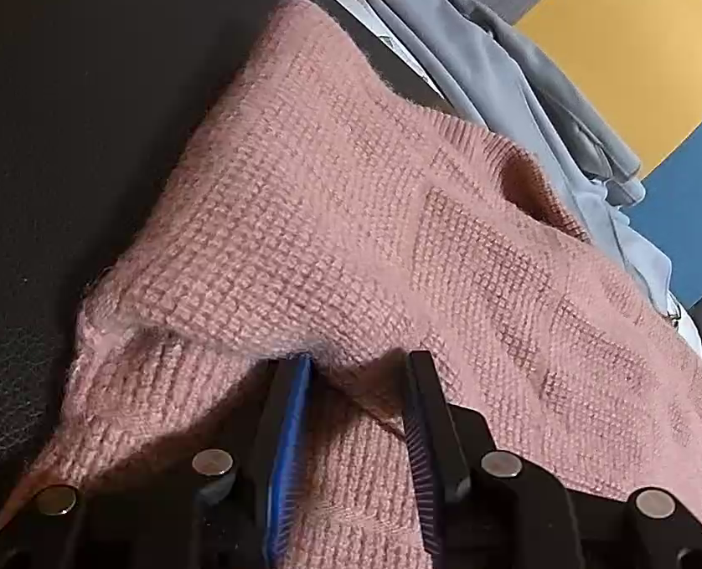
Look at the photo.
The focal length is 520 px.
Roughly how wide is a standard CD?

About 12 centimetres

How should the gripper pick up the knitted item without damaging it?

Pinch a fold gently, without snagging

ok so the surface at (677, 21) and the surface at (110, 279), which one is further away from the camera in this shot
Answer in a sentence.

The surface at (677, 21) is further.

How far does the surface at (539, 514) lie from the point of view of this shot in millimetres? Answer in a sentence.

It's roughly 68 mm from the lens.

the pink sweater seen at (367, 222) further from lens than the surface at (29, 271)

yep

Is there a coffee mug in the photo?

No, there is no coffee mug in view.

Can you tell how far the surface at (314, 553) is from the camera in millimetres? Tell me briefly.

About 97 mm from the camera.

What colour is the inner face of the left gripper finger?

The inner face of the left gripper finger is blue.

